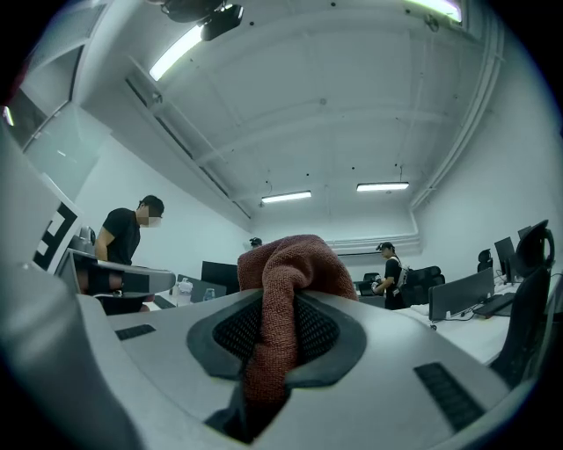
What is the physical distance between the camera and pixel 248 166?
300.4 centimetres

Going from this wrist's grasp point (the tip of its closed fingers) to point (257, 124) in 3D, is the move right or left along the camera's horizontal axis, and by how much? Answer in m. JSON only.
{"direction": "left", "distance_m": 0.422}

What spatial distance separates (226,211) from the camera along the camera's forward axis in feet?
12.168

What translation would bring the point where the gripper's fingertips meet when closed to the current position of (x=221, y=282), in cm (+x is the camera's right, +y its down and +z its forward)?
(-61.9, 58.1, 114.4)

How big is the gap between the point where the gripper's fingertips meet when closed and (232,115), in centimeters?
276.2

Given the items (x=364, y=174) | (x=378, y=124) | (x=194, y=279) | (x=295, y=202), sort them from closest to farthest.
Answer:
1. (x=194, y=279)
2. (x=378, y=124)
3. (x=364, y=174)
4. (x=295, y=202)

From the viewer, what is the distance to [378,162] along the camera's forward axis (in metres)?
2.428

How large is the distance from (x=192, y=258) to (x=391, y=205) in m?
5.203

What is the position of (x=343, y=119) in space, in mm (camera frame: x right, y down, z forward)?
(1005, -1649, 1713)

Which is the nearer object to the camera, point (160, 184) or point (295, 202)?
point (160, 184)

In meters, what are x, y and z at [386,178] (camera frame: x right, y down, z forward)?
(2.649, -1.088, 2.736)

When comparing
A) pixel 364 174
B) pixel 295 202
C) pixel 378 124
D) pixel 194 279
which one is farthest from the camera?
pixel 295 202

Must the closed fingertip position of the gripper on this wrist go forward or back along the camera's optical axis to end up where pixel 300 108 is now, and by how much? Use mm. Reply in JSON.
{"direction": "forward", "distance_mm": 1657}

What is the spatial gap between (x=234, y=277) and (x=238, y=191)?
3.114m

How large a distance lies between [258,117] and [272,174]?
140.5 centimetres

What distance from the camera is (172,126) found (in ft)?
6.345

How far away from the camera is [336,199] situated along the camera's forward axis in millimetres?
3632

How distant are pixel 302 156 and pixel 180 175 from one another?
261.8 cm

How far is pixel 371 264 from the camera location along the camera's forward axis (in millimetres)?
3289

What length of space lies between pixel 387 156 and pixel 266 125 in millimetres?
2560

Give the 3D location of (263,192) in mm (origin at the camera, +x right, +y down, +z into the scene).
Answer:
(-482, -823, 3556)

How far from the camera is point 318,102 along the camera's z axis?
1630 mm

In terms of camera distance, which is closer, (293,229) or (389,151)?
(389,151)

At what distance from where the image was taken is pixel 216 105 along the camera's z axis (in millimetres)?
1687

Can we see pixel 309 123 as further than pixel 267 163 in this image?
No

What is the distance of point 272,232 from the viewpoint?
170.99 inches

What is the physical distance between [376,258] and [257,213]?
4173mm
